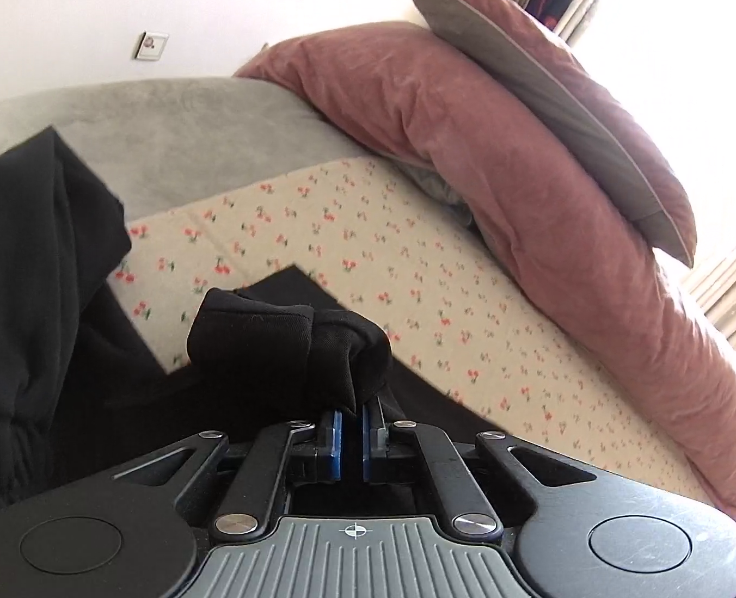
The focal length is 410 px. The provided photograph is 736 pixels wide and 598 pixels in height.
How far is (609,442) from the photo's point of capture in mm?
433

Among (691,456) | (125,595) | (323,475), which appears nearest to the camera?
(125,595)

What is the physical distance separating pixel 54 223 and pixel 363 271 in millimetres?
280

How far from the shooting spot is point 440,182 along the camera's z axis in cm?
58.7

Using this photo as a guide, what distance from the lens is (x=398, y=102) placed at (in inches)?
20.35

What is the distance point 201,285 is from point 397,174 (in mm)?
401

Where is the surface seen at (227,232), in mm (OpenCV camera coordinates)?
(-115, -55, 317)

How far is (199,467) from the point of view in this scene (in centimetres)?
7.6

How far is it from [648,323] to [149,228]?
605 mm

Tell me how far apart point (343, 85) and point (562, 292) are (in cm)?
42.7

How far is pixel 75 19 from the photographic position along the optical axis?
614 mm

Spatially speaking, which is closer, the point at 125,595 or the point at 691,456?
the point at 125,595

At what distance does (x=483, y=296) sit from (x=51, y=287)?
0.444 meters

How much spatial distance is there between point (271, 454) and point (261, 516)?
0.075 ft

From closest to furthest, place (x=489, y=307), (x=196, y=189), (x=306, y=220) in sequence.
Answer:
(x=196, y=189)
(x=306, y=220)
(x=489, y=307)

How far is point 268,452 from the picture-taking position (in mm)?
84

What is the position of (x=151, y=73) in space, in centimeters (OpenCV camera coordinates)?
(-62.8, -66.7, 93.4)

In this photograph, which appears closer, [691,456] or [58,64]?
[691,456]

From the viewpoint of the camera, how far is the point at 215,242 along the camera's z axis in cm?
30.2

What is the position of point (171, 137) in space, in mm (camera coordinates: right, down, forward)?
(-195, -162, 350)

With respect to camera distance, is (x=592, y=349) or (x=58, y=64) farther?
(x=58, y=64)

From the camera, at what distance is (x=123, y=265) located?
239mm

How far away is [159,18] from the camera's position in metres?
0.817
